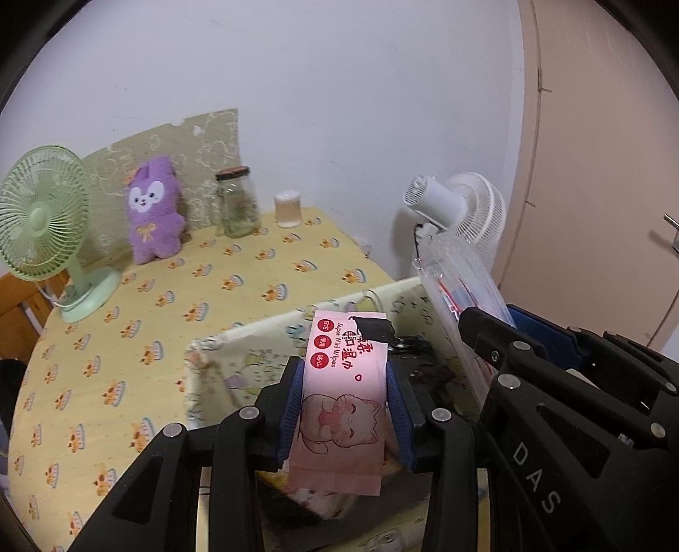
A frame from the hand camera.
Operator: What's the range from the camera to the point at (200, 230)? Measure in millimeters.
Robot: 549 mm
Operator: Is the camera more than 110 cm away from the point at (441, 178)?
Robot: No
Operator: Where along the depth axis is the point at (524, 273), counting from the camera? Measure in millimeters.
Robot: 947 mm
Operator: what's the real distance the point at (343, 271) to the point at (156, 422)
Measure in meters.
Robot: 0.321 m
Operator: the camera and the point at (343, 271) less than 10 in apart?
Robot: No
